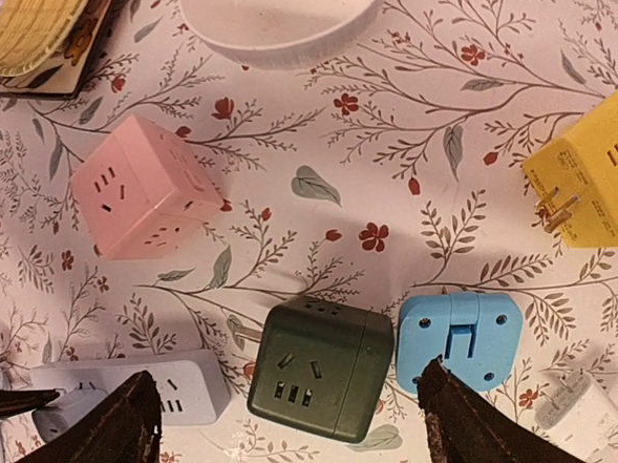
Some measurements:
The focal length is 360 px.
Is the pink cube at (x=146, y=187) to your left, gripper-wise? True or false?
True
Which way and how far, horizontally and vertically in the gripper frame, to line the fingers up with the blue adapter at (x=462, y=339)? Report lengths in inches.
3.4 inches right, 1.4 inches down
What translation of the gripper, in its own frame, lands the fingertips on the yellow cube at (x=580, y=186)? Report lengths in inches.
5.4 inches right, 1.7 inches up, 2.2 inches forward
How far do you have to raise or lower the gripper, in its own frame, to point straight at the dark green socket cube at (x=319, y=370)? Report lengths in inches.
1.3 inches down
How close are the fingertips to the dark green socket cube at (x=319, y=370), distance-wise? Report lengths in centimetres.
5.1 centimetres
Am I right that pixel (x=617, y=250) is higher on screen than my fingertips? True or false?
True
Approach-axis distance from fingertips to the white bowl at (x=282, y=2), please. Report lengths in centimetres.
18.3 centimetres
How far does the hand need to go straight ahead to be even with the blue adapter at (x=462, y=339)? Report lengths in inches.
1.9 inches
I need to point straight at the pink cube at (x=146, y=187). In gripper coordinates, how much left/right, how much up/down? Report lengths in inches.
2.7 inches left, 1.0 inches up
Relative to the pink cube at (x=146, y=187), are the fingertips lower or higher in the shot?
Lower
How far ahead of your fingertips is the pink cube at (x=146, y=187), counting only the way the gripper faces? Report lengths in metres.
0.095 metres
